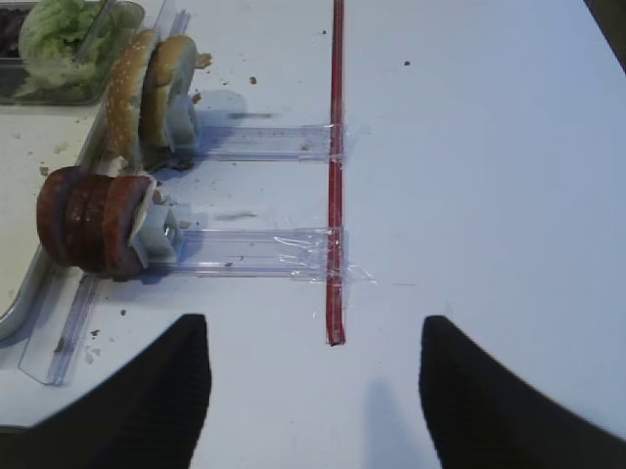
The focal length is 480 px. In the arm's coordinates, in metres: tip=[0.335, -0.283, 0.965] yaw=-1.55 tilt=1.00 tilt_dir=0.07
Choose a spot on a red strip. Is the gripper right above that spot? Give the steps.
Red strip: at (335, 331)
Where the gripper would land: (331, 465)
Gap right in the picture ~ 0.005 m
Gap up in the picture ~ 0.075 m
Picture right, in the arm's axes = (cos(yaw), sin(yaw)) = (cos(-1.55), sin(-1.55)) = (0.021, -1.000)
Picture up, in the arm's axes = (-sin(yaw), cos(yaw)) = (1.000, 0.021)
Move = gap right * picture right + gap up * picture up = 0.005 * (0.021, -1.000) + 0.075 * (1.000, 0.021) = (0.075, -0.003) m
Target = tip + move = (0.335, -0.283) + (0.075, -0.003) = (0.410, -0.286) m
Length of the move = sqrt(0.075**2 + (-0.003)**2) = 0.075 m
Lined up (within 0.02 m)? 0.075 >= 0.02, so no
